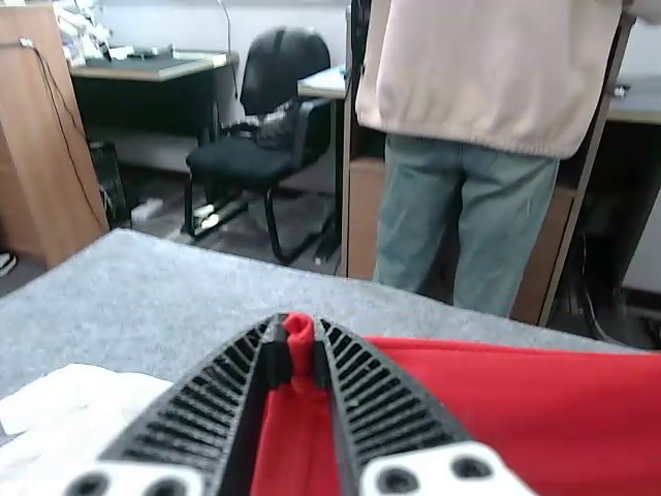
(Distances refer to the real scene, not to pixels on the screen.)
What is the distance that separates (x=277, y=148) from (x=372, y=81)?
0.973 m

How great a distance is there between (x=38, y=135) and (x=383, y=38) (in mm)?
1407

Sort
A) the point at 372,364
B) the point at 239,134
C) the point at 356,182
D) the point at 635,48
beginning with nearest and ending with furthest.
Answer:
the point at 372,364, the point at 356,182, the point at 635,48, the point at 239,134

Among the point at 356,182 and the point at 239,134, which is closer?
the point at 356,182

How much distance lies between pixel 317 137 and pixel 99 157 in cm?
99.1

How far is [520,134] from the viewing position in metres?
0.777

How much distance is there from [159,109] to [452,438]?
2.254 meters

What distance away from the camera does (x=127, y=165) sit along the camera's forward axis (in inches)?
96.71

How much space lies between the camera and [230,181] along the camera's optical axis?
1.676m

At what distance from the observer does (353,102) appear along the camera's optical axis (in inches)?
42.76

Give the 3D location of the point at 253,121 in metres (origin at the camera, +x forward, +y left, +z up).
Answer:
(1.947, 0.274, 0.507)

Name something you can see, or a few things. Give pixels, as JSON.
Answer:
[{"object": "red cloth", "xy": [496, 414]}]

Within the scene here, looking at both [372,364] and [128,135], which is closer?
[372,364]

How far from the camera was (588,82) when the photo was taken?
0.745 metres

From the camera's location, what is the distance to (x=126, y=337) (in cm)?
42.1

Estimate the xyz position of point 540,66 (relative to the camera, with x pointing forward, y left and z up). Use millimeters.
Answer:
(723, -338, 271)

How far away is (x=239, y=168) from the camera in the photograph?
165.4cm

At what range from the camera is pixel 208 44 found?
2183 mm
